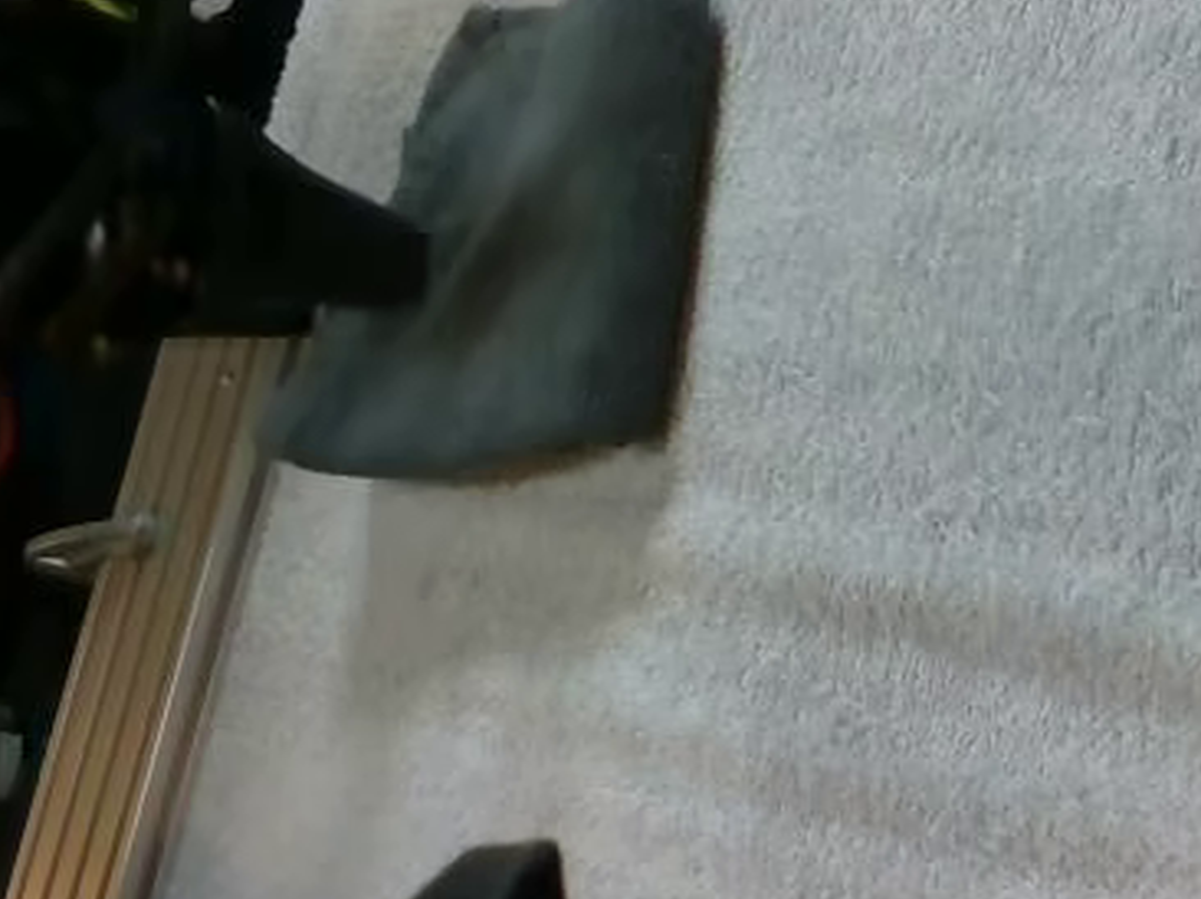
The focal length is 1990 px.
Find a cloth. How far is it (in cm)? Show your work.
Pixel: (556, 142)
Opposite edges: (459, 474), (529, 10)
Apparent span = √((529 - 459)² + (474 - 10)²) = 469 px
Real span ≈ 14.3 cm
Distance from the camera = focal length × real span / apparent span = 1990 × 14.3 / 469 = 60.7 cm
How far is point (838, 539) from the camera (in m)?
0.503
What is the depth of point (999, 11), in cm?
50.4
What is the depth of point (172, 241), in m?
0.489
